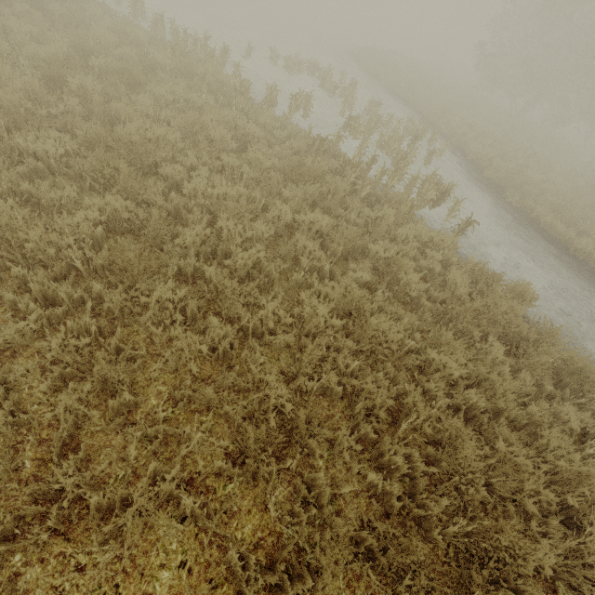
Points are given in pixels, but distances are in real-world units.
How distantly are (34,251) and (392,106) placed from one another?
18393 millimetres

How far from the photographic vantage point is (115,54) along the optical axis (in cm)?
770

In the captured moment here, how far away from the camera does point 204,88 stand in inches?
318

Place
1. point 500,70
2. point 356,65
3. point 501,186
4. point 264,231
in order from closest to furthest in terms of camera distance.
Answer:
point 264,231, point 501,186, point 356,65, point 500,70

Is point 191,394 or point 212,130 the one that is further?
point 212,130

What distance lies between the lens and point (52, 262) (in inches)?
137

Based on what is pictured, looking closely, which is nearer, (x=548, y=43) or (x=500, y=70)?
(x=548, y=43)

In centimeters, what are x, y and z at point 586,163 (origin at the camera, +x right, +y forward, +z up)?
(1983, 2044, 923)

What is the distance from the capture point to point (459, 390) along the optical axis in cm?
404

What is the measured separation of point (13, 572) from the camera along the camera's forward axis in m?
2.10

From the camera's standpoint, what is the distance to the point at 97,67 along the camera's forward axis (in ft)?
22.8

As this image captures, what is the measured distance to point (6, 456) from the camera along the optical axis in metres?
2.33

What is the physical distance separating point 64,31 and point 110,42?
1.11 metres

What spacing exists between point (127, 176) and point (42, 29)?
7.20m

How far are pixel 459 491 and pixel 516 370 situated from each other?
8.37ft

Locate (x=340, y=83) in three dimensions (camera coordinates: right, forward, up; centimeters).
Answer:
(226, 1555, 1120)

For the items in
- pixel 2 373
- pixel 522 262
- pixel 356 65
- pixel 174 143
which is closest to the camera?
pixel 2 373

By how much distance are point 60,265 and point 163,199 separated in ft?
6.43

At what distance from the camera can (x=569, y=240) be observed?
10164 mm

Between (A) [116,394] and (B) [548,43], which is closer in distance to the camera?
(A) [116,394]

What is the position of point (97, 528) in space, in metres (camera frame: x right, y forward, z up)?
(-1.59, 2.37, -1.84)

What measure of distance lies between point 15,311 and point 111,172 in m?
2.62
